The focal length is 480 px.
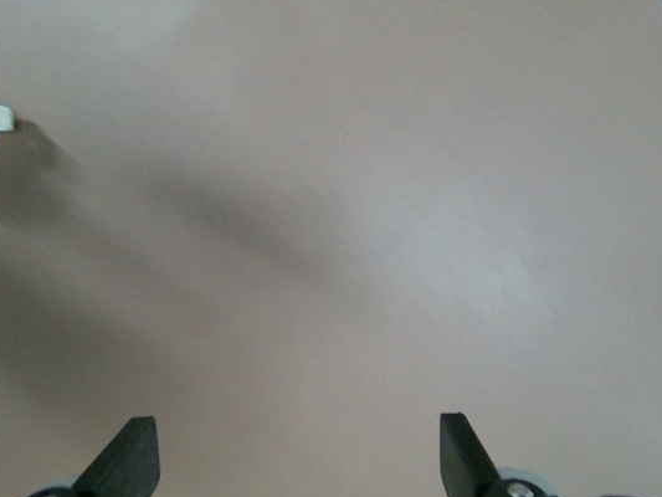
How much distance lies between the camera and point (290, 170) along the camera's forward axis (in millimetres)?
435

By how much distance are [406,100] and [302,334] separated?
23.3 cm

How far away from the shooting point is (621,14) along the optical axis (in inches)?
16.16

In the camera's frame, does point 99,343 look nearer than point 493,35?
No

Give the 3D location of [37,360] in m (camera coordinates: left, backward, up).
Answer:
(0.281, -0.458, -0.108)

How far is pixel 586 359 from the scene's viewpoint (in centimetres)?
44.0

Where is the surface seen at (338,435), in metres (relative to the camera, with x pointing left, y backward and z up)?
(-0.007, -0.454, -0.177)

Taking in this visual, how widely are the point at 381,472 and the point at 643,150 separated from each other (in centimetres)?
37.8

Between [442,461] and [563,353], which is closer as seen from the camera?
[442,461]

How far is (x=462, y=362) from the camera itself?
0.444 metres

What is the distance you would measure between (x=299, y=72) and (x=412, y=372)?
0.291 m

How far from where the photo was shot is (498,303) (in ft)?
1.437

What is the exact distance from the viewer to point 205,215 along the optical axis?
44.1 centimetres

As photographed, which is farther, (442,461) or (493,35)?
(493,35)

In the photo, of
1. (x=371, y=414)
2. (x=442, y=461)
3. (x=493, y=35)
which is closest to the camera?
(x=442, y=461)

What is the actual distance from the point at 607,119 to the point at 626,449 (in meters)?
0.304

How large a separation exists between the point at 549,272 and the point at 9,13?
1.779 feet

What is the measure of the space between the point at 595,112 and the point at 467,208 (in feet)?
0.456

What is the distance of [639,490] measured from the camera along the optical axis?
1.469ft

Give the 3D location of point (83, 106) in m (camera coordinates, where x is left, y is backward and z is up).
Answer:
(0.226, -0.436, 0.130)

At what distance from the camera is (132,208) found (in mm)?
443

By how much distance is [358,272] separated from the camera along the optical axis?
1.445ft

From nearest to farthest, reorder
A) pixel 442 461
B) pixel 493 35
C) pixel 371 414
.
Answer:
1. pixel 442 461
2. pixel 493 35
3. pixel 371 414
